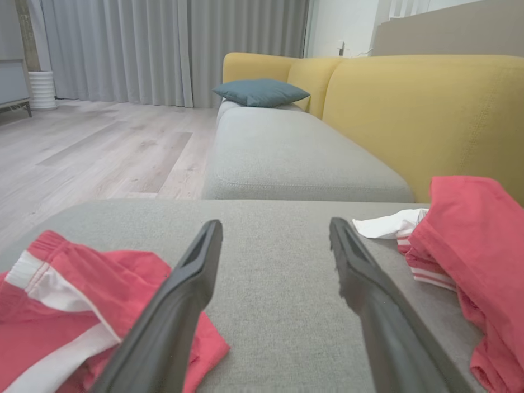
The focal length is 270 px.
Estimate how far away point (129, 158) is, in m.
1.65
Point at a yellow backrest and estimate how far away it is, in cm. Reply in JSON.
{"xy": [451, 115], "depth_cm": 66.7}
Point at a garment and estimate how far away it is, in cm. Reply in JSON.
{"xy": [29, 329], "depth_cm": 17.6}
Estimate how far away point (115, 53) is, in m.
3.16
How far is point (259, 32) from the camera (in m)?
3.28
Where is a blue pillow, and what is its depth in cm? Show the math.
Position in the image: (265, 93)
Edge pixels: (215, 92), (307, 92)
Apparent span = 307 − 215 = 92 px
Real span ≈ 61.4 cm
Distance from the camera = focal length × real span / apparent span = 270 × 61.4 / 92 = 180.2 cm
